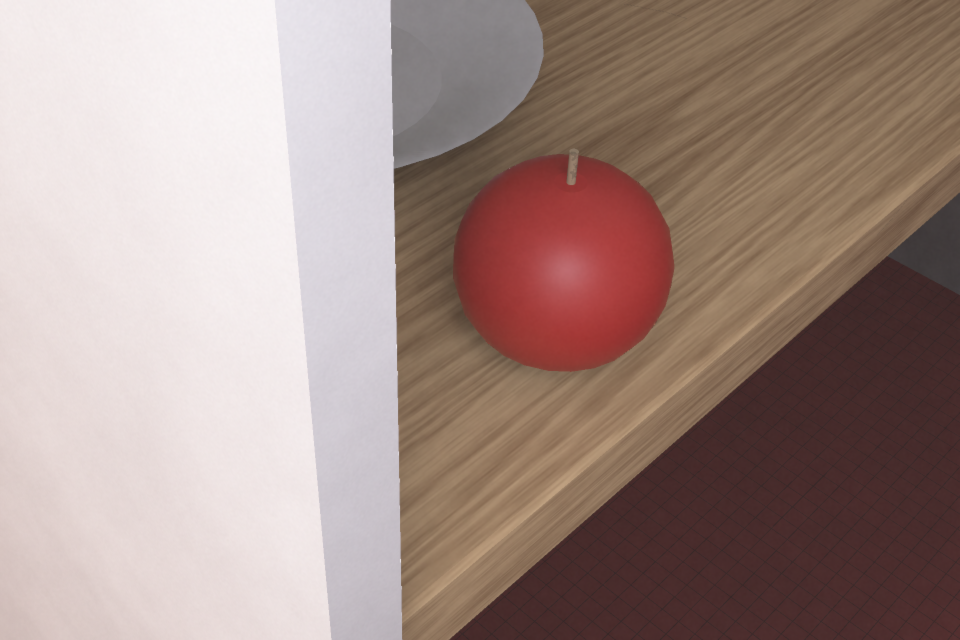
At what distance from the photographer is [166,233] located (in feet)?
0.72

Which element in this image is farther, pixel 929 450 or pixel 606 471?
pixel 929 450

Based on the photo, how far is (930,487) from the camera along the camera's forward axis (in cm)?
140.5

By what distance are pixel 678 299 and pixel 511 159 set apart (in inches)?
3.43

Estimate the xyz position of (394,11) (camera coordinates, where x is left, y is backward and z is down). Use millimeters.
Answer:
(34, -502, -122)

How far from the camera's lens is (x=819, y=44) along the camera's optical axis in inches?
19.97

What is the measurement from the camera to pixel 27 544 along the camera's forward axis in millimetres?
431

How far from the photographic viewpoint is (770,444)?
144.3 centimetres

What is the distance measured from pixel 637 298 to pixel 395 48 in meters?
0.19

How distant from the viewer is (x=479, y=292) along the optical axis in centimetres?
34.3

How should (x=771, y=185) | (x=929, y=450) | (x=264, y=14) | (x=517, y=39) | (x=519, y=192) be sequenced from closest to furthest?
(x=264, y=14)
(x=519, y=192)
(x=771, y=185)
(x=517, y=39)
(x=929, y=450)

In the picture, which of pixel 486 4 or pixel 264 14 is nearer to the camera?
pixel 264 14

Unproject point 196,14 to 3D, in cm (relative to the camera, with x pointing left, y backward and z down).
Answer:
(4.0, -17.7, -4.3)

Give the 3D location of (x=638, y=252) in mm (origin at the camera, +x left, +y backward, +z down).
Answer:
(-42, -337, -18)

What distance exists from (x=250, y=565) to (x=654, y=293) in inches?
5.22

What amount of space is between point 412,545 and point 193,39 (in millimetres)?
175

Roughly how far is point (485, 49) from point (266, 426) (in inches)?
10.76

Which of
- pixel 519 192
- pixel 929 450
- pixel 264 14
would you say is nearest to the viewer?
pixel 264 14

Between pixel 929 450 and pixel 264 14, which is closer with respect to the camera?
pixel 264 14

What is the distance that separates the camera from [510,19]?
0.48 metres

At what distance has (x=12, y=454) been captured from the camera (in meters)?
0.38

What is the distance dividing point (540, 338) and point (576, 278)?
0.02 m

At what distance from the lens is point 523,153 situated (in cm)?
44.8
